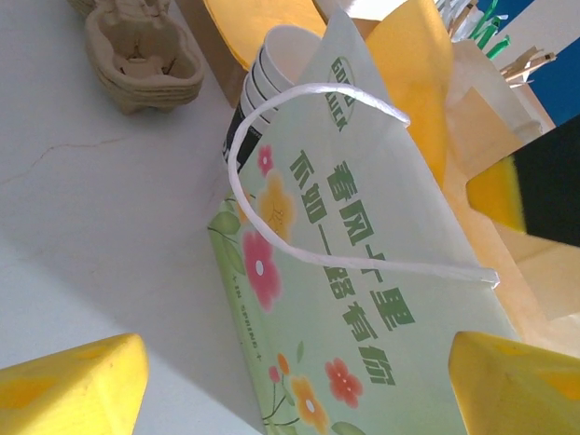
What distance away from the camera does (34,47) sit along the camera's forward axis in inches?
15.06

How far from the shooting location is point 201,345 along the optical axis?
0.33 meters

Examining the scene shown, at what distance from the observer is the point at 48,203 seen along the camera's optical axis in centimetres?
32.2

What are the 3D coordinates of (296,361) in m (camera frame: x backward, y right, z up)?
(-0.255, 0.005, -0.101)

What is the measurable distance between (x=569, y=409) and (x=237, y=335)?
1.039ft

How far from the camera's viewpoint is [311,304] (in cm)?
22.7

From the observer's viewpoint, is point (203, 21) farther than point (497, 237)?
Yes

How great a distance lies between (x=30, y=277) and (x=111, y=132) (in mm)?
164

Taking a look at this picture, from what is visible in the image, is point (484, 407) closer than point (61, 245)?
Yes

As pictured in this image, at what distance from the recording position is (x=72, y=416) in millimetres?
66

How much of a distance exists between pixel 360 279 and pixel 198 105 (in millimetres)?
349

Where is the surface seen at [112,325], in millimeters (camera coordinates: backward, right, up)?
(-303, -147, -90)

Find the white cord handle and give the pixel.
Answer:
(274, 240)

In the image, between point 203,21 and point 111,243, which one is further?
point 203,21

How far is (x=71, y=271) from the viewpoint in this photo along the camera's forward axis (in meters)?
0.31

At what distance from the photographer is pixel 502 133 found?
231 millimetres

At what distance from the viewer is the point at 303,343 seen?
0.24 meters

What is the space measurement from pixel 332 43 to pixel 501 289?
185 mm
